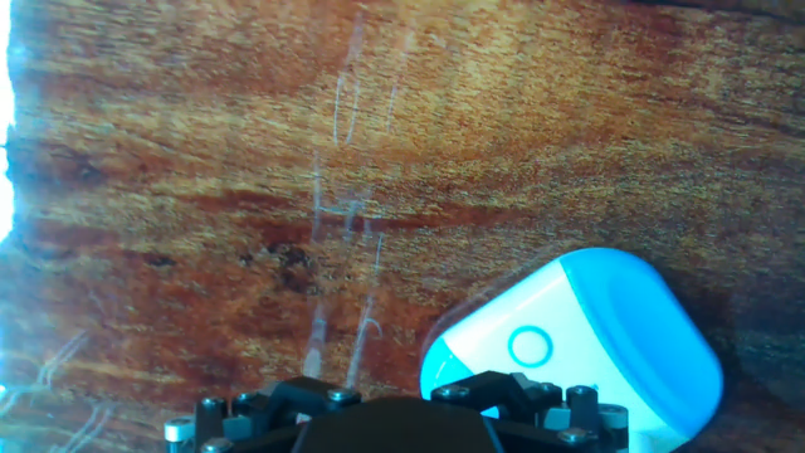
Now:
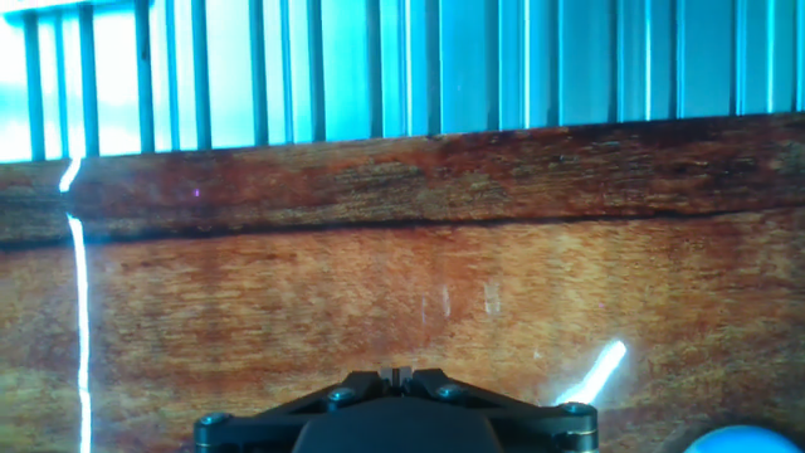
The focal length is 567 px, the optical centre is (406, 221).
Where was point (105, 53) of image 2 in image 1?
out of view
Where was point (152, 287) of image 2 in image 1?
out of view
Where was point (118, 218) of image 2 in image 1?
out of view
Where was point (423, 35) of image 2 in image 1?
out of view
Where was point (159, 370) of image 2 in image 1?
out of view
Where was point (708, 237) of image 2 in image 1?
[644, 30]
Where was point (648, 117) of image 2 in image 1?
out of view
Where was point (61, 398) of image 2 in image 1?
out of view
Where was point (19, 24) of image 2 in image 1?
out of view
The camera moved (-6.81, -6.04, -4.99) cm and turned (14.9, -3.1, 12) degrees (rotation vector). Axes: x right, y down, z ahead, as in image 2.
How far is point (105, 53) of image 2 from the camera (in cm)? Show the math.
Same point in image 1: out of view, so can't triangulate
Estimated depth ≈ 39.1 cm
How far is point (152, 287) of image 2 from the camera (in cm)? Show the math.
Same point in image 1: out of view, so can't triangulate
Estimated depth ≈ 40.0 cm
